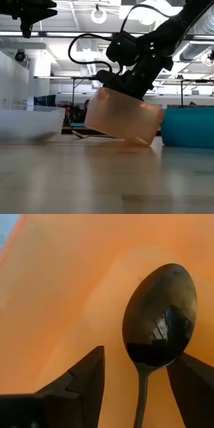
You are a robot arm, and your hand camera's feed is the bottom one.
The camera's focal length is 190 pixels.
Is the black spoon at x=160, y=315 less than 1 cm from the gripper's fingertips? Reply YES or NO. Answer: NO
